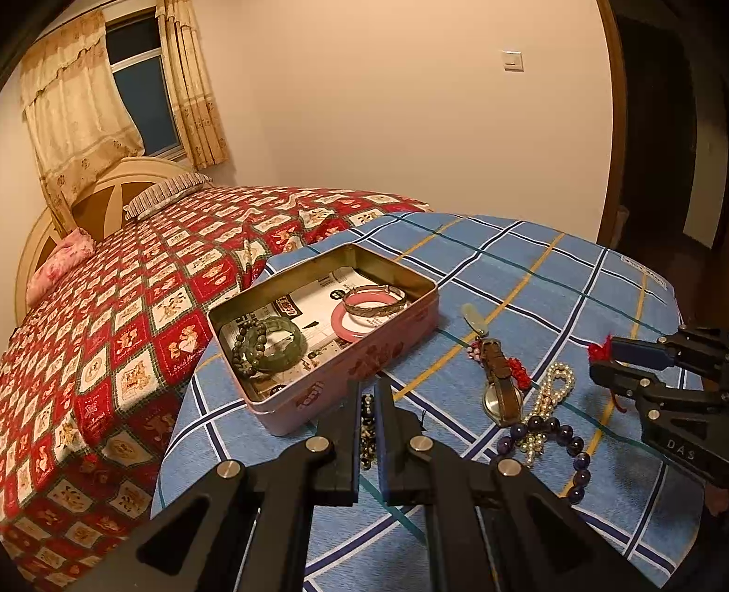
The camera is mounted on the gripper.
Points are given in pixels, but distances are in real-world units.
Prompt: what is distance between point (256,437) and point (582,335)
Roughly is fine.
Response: The distance is about 33 cm.

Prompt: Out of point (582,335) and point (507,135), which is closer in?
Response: Point (582,335).

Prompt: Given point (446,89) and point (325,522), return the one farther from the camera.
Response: Looks like point (446,89).

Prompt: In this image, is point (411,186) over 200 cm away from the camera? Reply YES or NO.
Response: NO

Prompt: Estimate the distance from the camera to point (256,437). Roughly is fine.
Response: About 20 cm from the camera.

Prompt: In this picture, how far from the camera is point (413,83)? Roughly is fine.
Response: Maybe 115 cm.

